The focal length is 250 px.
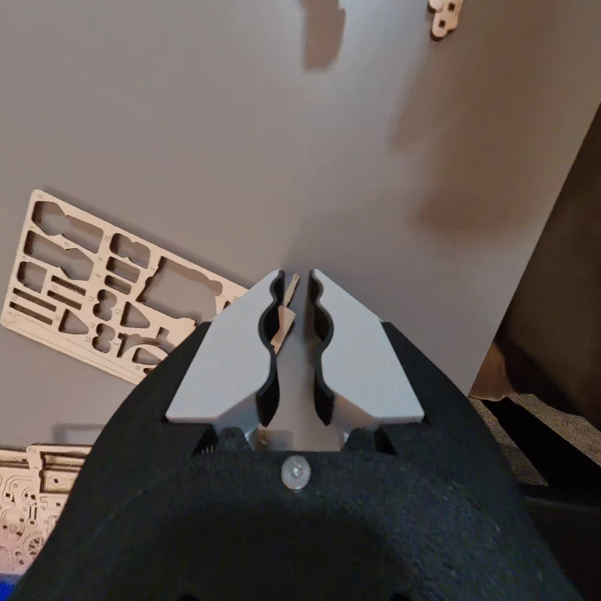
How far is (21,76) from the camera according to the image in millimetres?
137

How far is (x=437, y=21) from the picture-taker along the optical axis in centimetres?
12.8

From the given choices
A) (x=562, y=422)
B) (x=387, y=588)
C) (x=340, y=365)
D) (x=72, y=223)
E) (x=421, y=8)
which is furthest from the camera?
(x=562, y=422)

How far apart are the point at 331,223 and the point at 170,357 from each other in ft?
0.36

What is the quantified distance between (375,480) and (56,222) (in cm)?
20.7

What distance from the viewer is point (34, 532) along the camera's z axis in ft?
0.58

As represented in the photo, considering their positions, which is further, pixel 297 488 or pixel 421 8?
pixel 421 8

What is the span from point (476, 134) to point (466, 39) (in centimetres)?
4.6

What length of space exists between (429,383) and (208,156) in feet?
0.51

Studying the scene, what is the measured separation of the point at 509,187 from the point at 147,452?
0.662 feet

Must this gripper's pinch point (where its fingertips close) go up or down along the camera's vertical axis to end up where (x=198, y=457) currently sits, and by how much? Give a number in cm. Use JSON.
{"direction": "down", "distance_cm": 4.7}

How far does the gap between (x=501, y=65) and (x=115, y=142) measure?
0.21 m

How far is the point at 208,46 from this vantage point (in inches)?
5.26

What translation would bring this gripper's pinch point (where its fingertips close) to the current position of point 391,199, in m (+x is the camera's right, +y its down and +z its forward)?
(0.052, -0.044, -0.007)

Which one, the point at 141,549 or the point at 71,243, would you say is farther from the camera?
the point at 71,243

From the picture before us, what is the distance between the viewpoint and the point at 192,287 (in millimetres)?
156

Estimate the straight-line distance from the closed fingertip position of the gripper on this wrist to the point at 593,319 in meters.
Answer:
0.19

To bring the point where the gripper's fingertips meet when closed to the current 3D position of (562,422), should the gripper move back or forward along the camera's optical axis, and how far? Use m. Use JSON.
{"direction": "forward", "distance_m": 0.553}

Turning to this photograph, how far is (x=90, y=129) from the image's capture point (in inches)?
5.57

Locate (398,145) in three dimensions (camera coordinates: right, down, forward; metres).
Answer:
(0.055, -0.087, 0.141)

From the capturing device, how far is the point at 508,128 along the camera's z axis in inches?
5.44

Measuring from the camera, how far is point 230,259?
0.503 ft

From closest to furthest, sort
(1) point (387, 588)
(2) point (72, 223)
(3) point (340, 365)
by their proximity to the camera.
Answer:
(1) point (387, 588), (3) point (340, 365), (2) point (72, 223)

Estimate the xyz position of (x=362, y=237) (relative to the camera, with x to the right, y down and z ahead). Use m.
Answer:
(0.037, -0.038, 0.150)

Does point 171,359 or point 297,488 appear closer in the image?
point 297,488

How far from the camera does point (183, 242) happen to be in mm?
152

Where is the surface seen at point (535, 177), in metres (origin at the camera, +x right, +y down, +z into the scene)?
(0.132, -0.070, 0.142)
